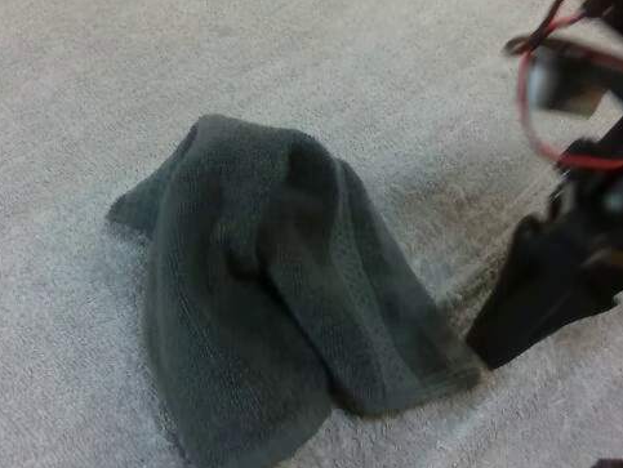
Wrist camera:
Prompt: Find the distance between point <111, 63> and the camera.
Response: ~0.519 m

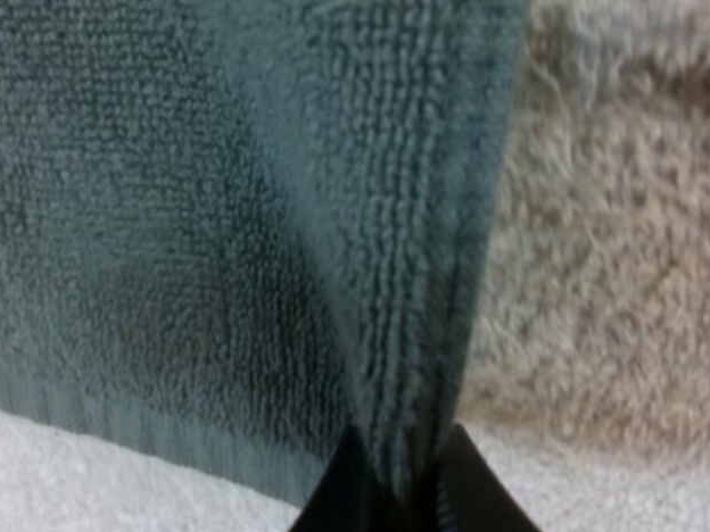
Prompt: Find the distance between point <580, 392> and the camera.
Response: ~0.148 m

